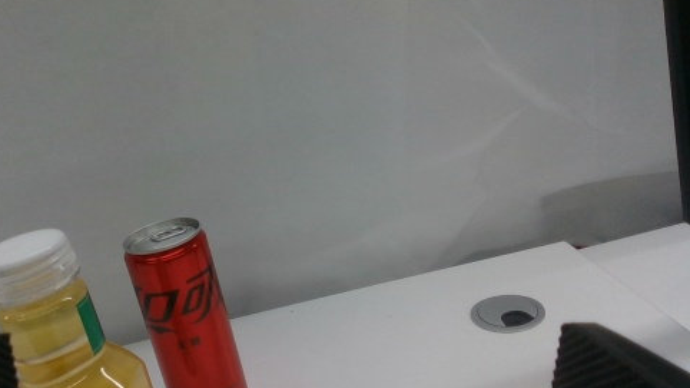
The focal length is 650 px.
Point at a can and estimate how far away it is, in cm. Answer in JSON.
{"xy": [188, 322], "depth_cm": 43.0}
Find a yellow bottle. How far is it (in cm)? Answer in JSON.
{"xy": [76, 375], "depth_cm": 29.0}
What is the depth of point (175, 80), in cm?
57.1
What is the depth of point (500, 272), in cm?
60.1
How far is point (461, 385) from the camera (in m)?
0.458
